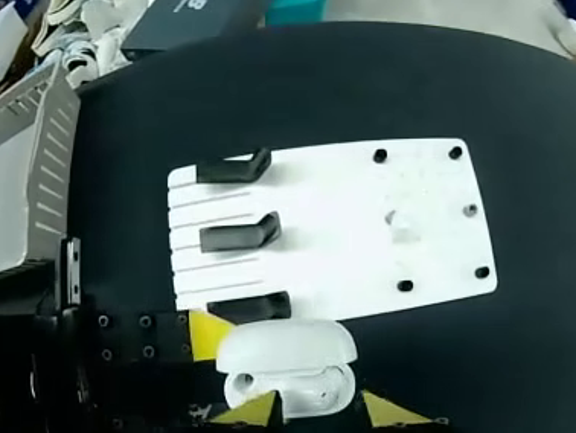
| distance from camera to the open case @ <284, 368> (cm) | 9.5 |
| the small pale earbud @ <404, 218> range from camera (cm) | 27.6 |
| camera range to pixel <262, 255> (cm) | 27.4 |
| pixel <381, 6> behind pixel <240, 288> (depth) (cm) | 110.0 |
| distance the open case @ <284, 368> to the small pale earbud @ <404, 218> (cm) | 21.5 |
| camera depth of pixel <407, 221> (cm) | 27.5 |
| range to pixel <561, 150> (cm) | 29.9 |
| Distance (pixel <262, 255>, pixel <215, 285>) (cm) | 4.9 |
